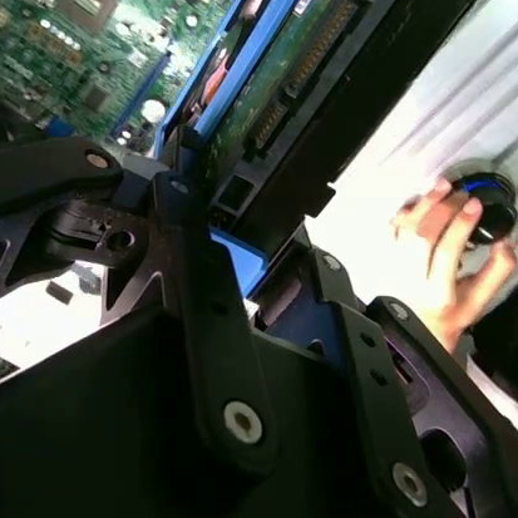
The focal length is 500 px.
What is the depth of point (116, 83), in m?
0.429
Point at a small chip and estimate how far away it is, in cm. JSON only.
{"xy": [97, 97], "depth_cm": 43.6}
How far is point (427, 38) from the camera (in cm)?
10.6
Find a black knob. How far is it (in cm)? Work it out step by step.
Location: (494, 191)
Edges: (478, 171), (500, 240)
Span in the image = √((500 − 478)² + (240 − 171)²) = 72 px
True span ≈ 6.2 cm
Distance = focal length × true span / span in the image = 500 × 6.2 / 72 = 43.1 cm
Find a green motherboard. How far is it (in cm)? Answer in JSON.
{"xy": [83, 25], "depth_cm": 40.6}
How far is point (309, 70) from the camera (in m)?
0.115
